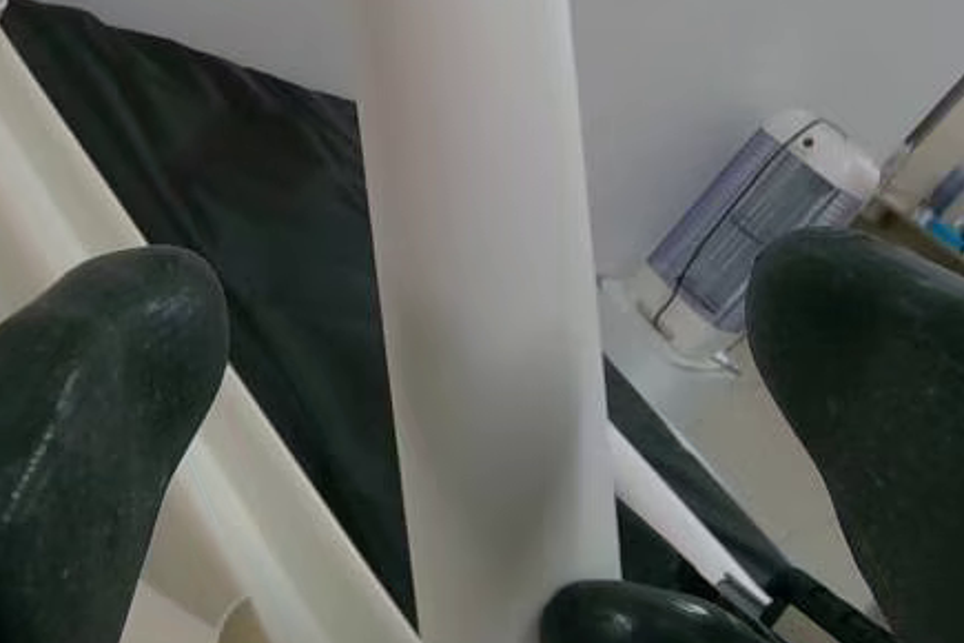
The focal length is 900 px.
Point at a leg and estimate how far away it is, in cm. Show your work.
Position in the image: (457, 231)
Edge pixels: (370, 214), (586, 192)
Size in pixels = √((586 − 370)² + (214 − 192)²) = 217 px
Real size ≈ 3.3 cm
Distance from the camera = focal length × real size / size in pixels = 900 × 3.3 / 217 = 13.7 cm
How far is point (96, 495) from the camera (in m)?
0.07
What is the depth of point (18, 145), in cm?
44.4
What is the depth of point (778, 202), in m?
1.28
